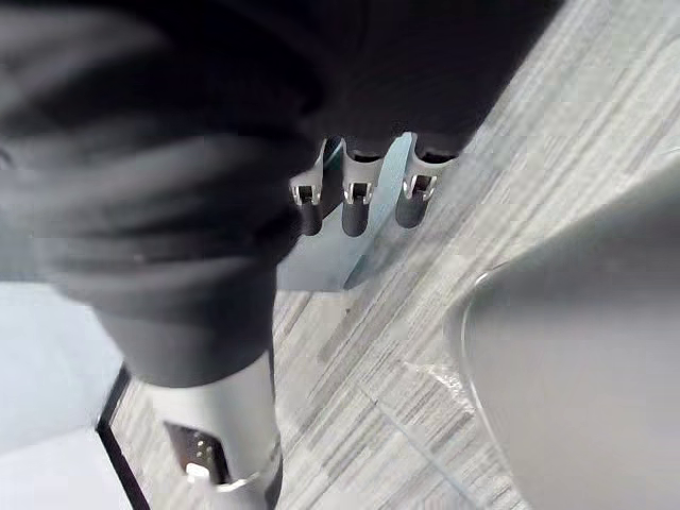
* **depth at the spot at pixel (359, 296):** 65.2 cm
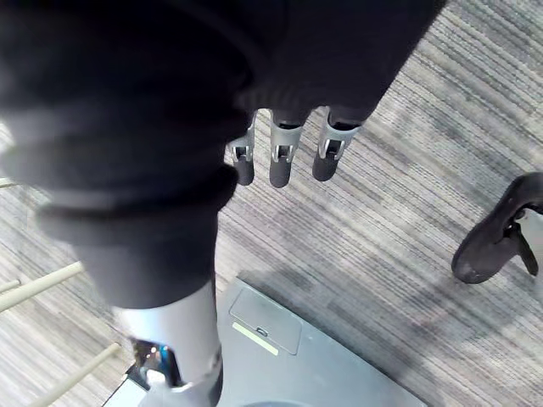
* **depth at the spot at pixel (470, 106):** 35.6 cm
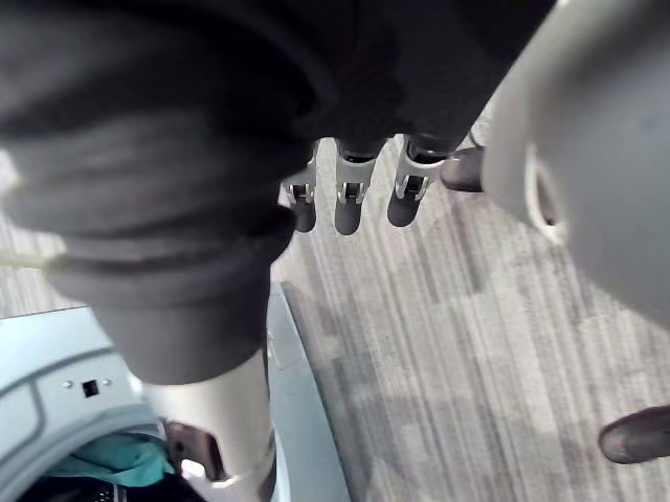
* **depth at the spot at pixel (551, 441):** 51.0 cm
